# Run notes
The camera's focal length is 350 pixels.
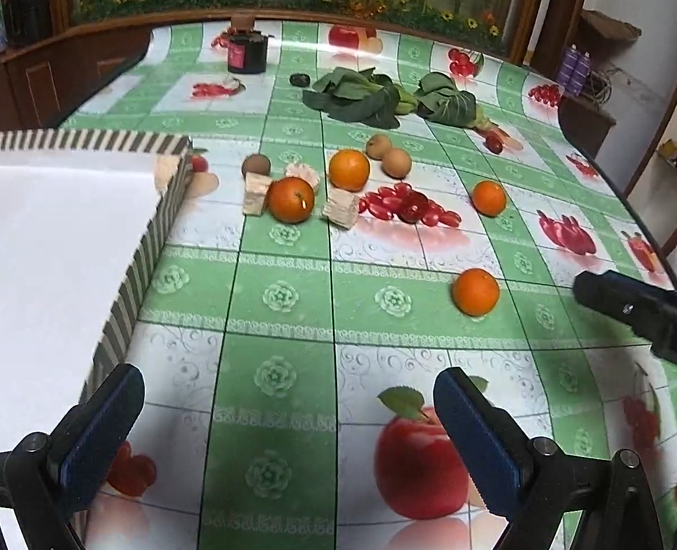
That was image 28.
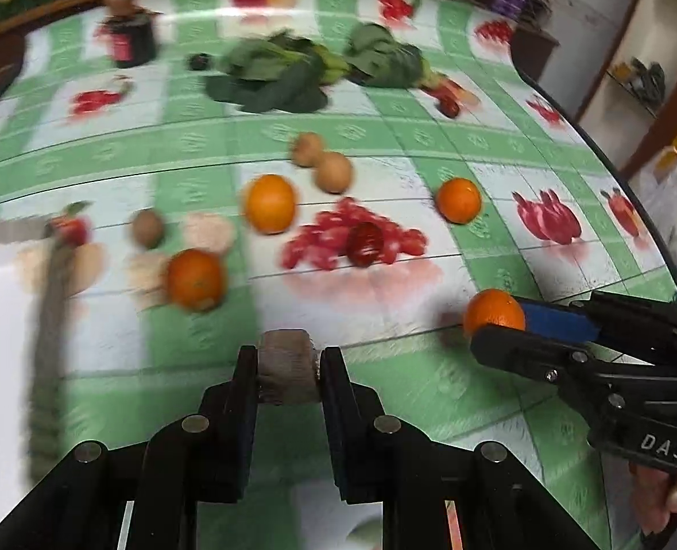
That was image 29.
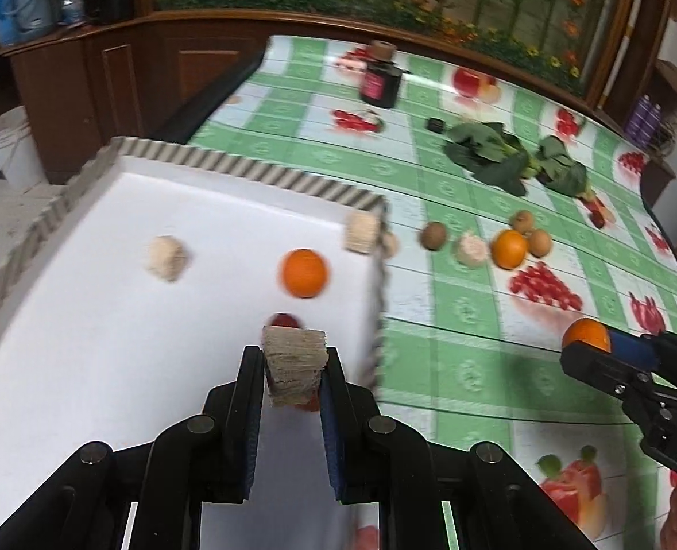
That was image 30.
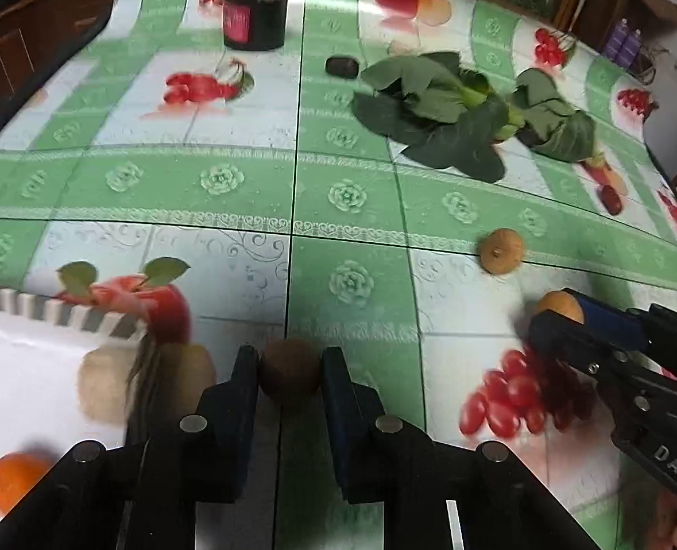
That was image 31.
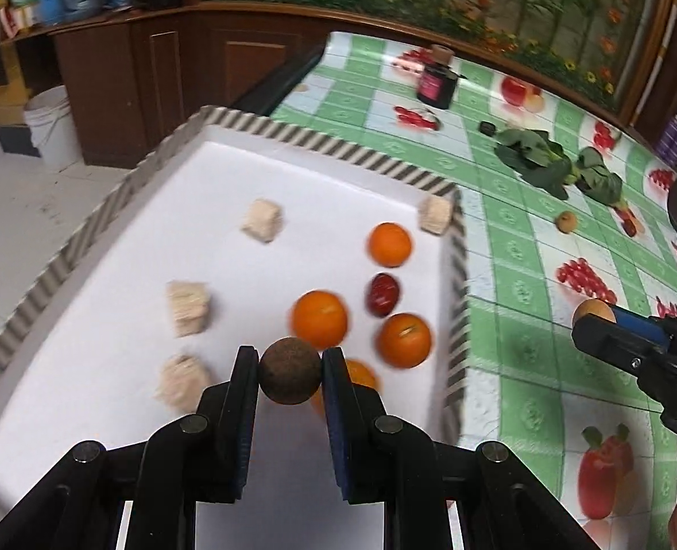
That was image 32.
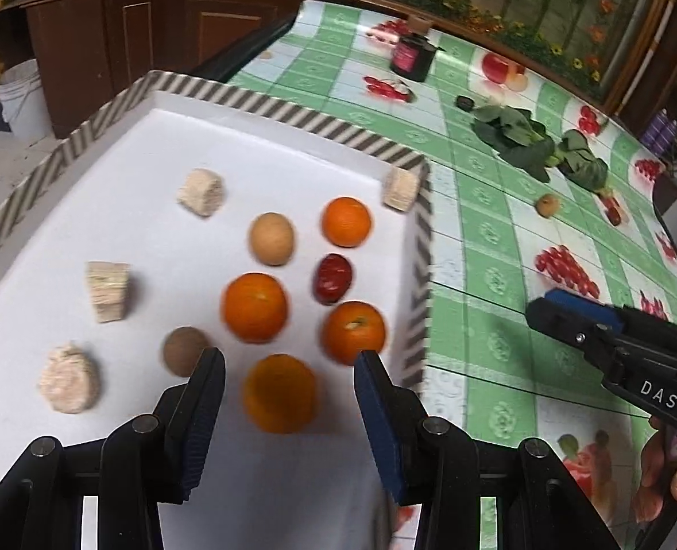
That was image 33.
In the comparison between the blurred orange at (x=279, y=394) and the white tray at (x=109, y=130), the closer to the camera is the blurred orange.
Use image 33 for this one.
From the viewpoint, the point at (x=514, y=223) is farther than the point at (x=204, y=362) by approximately 8 in.
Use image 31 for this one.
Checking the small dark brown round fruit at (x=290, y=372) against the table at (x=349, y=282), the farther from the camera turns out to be the table.
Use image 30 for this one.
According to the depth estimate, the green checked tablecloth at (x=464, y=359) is 9 in from the camera.
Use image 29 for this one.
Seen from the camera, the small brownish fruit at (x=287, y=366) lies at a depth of 4 in.
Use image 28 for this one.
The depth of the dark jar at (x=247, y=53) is 16 in.
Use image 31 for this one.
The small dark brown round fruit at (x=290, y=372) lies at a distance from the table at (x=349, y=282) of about 2 in.
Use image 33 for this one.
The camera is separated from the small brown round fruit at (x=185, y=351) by 5 in.
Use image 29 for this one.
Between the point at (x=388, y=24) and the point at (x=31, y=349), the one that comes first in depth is the point at (x=31, y=349).
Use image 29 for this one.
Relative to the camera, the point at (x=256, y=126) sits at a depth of 10 in.
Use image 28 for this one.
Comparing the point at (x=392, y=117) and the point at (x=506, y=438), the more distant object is the point at (x=392, y=117).
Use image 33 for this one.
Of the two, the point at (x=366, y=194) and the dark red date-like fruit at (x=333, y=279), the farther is the point at (x=366, y=194).
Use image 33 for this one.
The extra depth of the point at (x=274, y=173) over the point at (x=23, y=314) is 4 in.
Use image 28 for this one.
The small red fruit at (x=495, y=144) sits 15 in from the camera.
